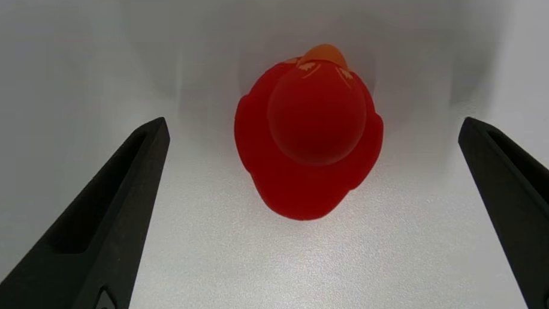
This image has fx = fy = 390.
Operator: is the camera less than 30 centimeters away from the point at [103, 41]
Write 1 for yes and 0 for no.
Robot: 1
Operator: how far away is the point at [169, 117] from the point at [473, 266]
Robot: About 12.7 centimeters.
Operator: what is distance of the point at [444, 209] to the camera
Robot: The camera is 14.1 centimeters from the point at [444, 209].
